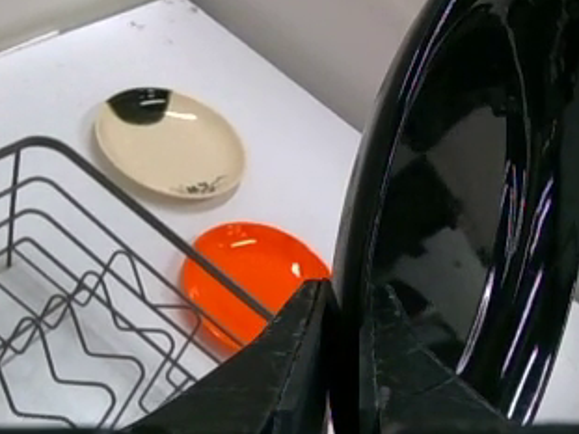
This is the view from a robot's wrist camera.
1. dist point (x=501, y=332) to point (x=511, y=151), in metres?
0.055 m.
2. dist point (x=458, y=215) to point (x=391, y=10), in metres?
0.725 m.
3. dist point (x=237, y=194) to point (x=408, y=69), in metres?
0.636 m.
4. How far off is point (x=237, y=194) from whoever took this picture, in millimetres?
750 mm.
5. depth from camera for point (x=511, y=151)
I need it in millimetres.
200 mm.
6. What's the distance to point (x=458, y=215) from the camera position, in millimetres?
188 mm.
